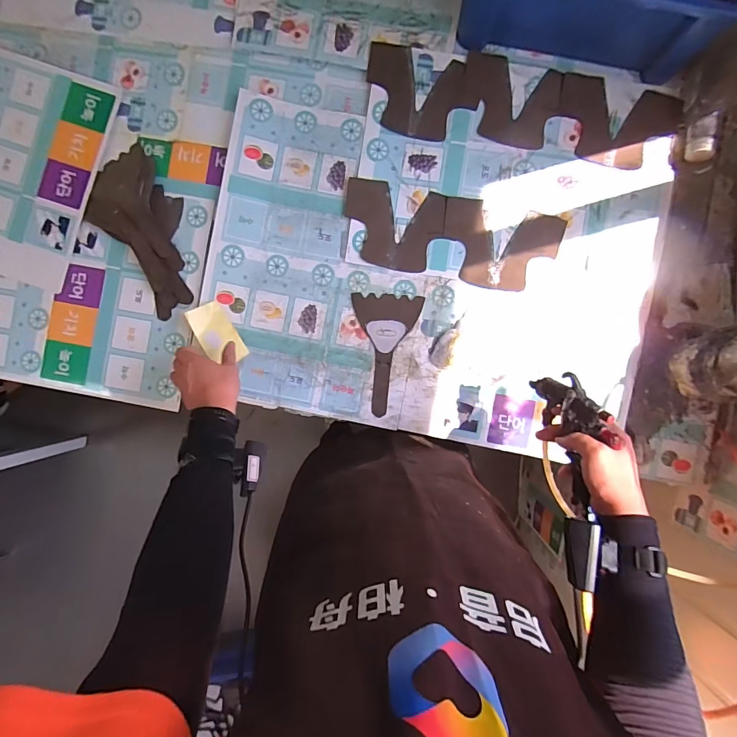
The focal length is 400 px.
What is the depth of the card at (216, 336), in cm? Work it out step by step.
Endpoints: (208, 302), (237, 362)
Physical size ≈ 11.4 cm
Size in the image = √((237 - 208)² + (362 - 302)²) = 67 px
Distance = focal length · physical size / size in the image = 400 · 11.4 / 67 = 68.1 cm
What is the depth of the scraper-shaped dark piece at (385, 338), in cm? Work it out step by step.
Endpoints: (385, 293), (381, 417)
Physical size ≈ 21.7 cm
Size in the image = √((385 - 381)² + (417 - 293)²) = 124 px
Distance = focal length · physical size / size in the image = 400 · 21.7 / 124 = 70.0 cm
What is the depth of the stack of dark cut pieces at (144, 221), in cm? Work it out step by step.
Endpoints: (97, 174), (193, 300)
Physical size ≈ 28.0 cm
Size in the image = √((193 - 97)² + (300 - 174)²) = 158 px
Distance = focal length · physical size / size in the image = 400 · 28.0 / 158 = 70.9 cm
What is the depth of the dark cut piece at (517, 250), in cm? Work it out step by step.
Endpoints: (444, 229), (557, 253)
Physical size ≈ 19.8 cm
Size in the image = √((557 - 444)² + (253 - 229)²) = 116 px
Distance = focal length · physical size / size in the image = 400 · 19.8 / 116 = 68.3 cm
